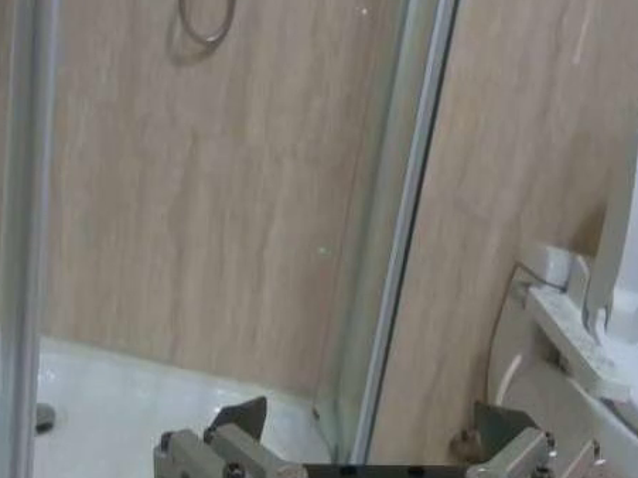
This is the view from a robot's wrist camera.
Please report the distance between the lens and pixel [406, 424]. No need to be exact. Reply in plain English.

From where the picture was taken, pixel [406, 424] is about 125 cm away.

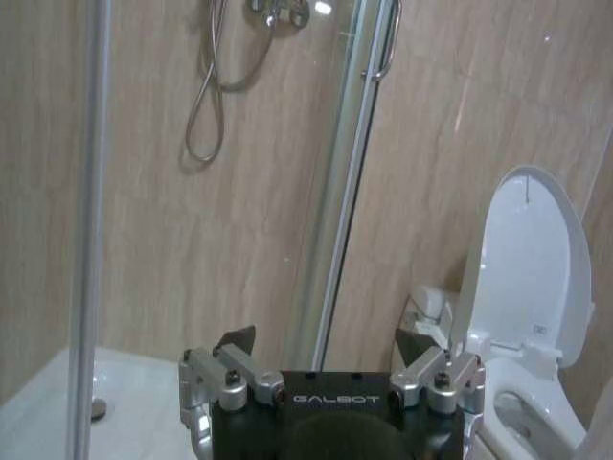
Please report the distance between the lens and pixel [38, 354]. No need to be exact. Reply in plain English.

From where the picture was taken, pixel [38, 354] is about 99 cm away.

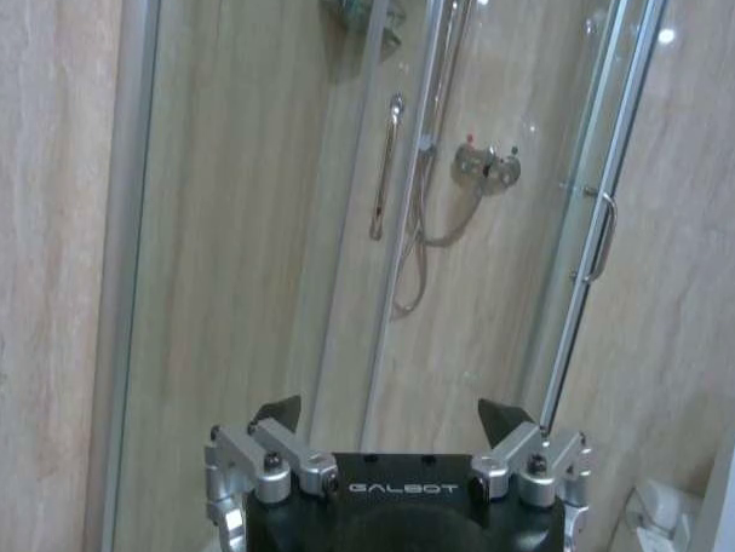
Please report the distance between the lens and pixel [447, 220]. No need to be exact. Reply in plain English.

From where the picture was taken, pixel [447, 220] is about 137 cm away.

